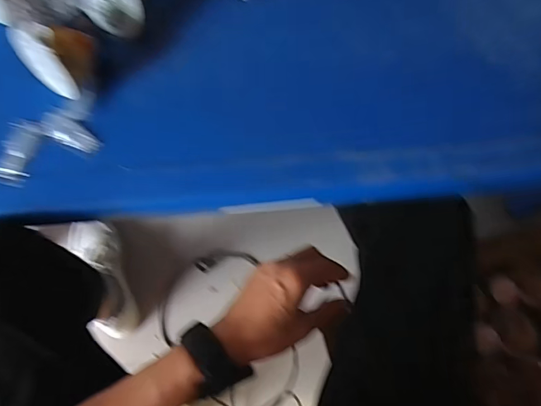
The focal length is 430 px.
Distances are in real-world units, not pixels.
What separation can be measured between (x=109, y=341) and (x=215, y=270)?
0.23 metres

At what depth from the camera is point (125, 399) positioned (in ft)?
1.05

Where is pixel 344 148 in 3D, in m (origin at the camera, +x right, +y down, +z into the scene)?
(0.124, -0.093, 0.731)

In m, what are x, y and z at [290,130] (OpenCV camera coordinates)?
(0.034, -0.128, 0.761)

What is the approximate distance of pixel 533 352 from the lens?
2.253 ft

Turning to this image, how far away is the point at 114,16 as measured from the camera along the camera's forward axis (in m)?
0.42

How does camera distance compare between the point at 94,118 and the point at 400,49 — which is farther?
the point at 400,49

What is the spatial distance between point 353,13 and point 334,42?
0.167 feet

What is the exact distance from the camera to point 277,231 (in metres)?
0.78

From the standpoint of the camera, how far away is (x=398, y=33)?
0.68 meters

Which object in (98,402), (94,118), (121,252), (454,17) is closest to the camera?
(98,402)

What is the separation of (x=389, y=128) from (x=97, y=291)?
51.8 cm

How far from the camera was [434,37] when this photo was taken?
2.133ft

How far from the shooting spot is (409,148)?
70.2cm

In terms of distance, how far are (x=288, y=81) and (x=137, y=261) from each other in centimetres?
43.7

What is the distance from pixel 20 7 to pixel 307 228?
0.53 m

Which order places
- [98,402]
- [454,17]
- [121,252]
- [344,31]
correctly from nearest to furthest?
[98,402]
[454,17]
[344,31]
[121,252]

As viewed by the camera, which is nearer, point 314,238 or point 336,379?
point 336,379

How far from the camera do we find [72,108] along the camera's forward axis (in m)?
0.41

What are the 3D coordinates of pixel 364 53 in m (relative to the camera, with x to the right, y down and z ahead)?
(0.152, -0.242, 0.704)

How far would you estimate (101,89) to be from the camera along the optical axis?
414 millimetres

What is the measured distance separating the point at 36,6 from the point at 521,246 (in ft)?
2.49

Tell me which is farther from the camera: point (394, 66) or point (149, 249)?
point (149, 249)
